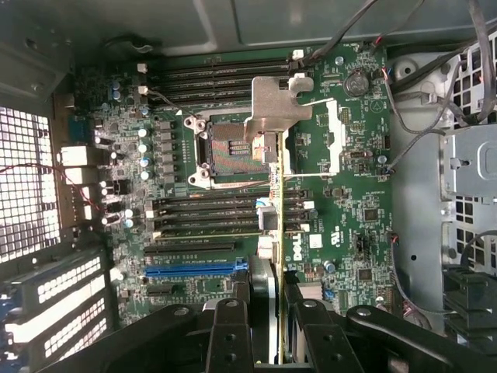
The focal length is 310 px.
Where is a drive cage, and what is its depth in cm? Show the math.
Location: (470, 166)
Edge pixels: (468, 127), (468, 196)
Size in the image = 196 − 127 = 69 px
Physical size ≈ 4.7 cm
Distance = focal length × physical size ÷ size in the image = 310 × 4.7 ÷ 69 = 21.1 cm
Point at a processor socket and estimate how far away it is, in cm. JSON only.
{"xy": [228, 151], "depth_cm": 29.4}
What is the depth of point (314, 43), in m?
0.281
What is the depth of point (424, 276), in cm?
30.7
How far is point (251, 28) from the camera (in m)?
0.251
